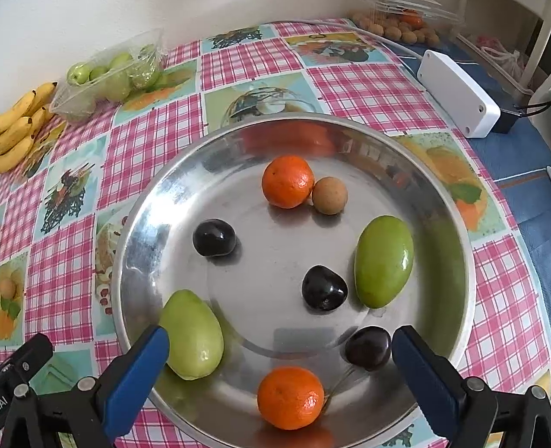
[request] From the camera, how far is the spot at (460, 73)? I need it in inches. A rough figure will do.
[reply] It's 8in away.
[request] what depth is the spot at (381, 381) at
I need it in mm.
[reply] About 131mm from the camera.
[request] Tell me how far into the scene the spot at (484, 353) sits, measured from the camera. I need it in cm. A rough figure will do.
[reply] 13cm or so.
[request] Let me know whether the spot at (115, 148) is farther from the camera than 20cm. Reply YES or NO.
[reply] YES
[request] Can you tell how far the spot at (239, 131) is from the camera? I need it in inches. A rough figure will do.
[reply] Roughly 8in from the viewpoint.
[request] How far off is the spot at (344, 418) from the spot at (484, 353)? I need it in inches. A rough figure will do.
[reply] approx 4in
